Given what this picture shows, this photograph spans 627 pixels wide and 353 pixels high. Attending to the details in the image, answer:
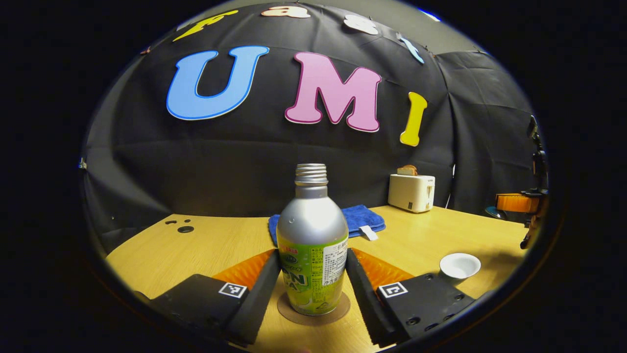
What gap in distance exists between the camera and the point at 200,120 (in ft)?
1.111

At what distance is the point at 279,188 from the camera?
469mm

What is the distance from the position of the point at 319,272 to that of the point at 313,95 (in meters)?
0.486

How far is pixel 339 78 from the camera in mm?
426

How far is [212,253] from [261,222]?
7.82 inches

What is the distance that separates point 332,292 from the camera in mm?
109

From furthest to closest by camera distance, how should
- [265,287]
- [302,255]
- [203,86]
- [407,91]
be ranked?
[407,91], [203,86], [302,255], [265,287]

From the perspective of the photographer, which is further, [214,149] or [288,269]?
[214,149]

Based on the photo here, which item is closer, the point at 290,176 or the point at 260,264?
the point at 260,264

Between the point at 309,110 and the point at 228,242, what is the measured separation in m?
0.465

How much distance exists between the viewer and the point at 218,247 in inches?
11.43

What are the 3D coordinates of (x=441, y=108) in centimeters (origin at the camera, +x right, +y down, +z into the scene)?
(77.5, -50.3, 65.3)

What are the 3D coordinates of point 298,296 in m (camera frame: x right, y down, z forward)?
(-0.017, 0.122, 0.107)

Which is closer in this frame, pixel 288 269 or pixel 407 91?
pixel 288 269

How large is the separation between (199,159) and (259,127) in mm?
209

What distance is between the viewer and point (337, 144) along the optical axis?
501mm

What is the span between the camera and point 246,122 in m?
0.383

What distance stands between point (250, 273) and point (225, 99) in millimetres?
468

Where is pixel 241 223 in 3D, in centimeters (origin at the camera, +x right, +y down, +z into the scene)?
(-22.8, 15.1, 42.3)

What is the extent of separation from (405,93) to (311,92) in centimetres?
46.9

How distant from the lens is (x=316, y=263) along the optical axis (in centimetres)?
9.9

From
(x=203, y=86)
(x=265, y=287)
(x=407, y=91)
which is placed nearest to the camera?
(x=265, y=287)

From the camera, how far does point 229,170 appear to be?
1.324 ft
